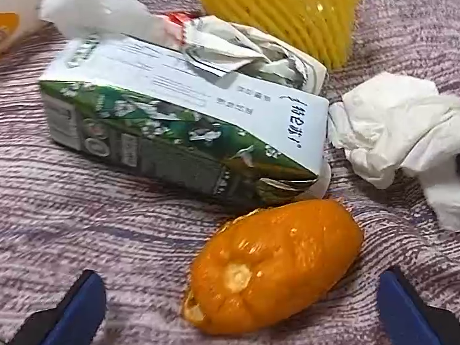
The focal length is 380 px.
- the orange at pixel (271, 263) - width: 3.7 centimetres
- the orange at pixel (271, 263) z distance from camera: 11.3 centimetres
